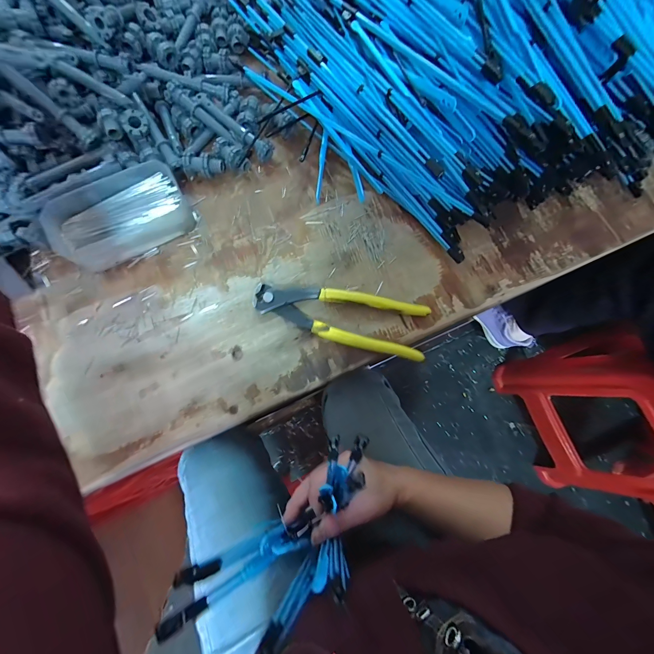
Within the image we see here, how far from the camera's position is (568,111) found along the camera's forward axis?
0.767ft

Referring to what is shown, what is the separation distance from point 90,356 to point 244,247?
0.174 m

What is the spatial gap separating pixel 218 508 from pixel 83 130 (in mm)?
447

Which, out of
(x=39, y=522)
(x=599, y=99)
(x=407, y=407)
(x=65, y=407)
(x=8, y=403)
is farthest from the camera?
(x=407, y=407)

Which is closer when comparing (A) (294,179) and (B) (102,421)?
(B) (102,421)

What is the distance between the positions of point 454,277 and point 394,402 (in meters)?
0.202

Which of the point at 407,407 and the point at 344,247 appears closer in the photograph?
the point at 344,247

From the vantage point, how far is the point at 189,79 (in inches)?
12.72

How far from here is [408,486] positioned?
1.073ft

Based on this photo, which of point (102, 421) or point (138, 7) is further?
point (138, 7)

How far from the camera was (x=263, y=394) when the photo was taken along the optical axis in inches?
10.70

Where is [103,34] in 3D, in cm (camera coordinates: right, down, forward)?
(-21.7, -28.4, 29.2)

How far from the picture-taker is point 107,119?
0.296 meters

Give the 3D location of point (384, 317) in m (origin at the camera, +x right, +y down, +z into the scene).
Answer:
(0.056, -0.010, 0.293)

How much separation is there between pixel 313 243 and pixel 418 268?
0.364ft

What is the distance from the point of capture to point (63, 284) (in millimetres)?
290

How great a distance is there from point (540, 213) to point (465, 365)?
0.821 meters

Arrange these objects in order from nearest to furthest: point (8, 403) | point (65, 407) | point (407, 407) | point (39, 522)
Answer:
point (39, 522) → point (8, 403) → point (65, 407) → point (407, 407)

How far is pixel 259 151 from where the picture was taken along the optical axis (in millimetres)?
314

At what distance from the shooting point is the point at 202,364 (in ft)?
0.913

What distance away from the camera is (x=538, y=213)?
325 mm

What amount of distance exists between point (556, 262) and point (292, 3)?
15.13 inches

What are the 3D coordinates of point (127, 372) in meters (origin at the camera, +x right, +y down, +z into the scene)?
(-0.182, 0.042, 0.273)
